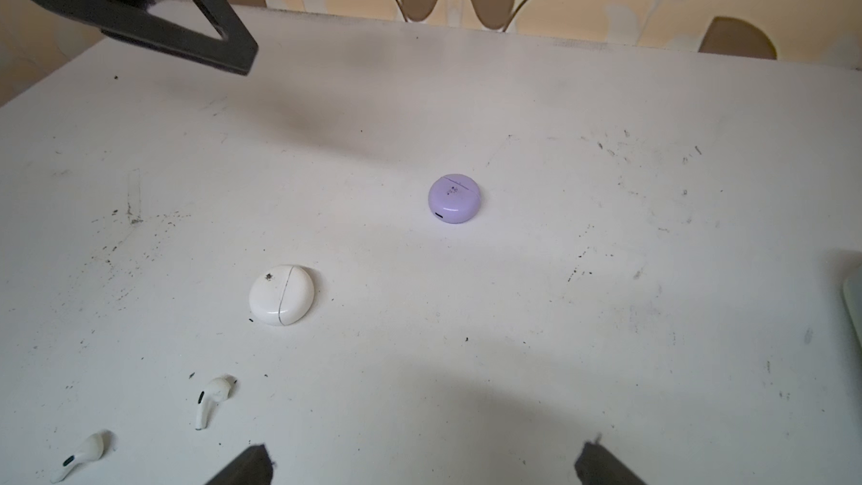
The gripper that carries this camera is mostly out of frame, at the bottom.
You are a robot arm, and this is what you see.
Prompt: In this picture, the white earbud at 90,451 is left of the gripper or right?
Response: left

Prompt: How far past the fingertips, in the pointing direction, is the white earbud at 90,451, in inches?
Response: 3.3

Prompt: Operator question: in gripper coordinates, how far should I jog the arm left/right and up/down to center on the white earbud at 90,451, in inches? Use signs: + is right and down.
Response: [-8.6, 4.1]

